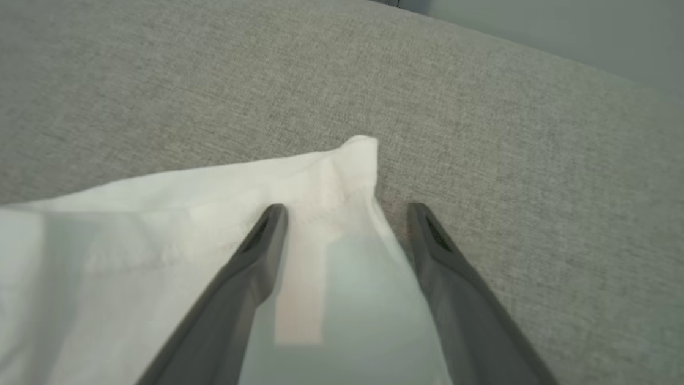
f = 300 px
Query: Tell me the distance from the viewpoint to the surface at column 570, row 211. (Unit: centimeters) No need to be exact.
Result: Close to 12 cm.
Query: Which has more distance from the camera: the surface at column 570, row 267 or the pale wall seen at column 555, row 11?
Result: It would be the pale wall seen at column 555, row 11.
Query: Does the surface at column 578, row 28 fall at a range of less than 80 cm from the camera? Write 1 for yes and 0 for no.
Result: 1
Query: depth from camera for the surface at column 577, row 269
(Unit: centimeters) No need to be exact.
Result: It's roughly 11 cm from the lens.
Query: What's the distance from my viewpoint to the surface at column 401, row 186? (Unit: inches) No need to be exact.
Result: It's 5 in away.
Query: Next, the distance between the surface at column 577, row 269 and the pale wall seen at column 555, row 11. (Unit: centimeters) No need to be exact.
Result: I'd say 38 cm.
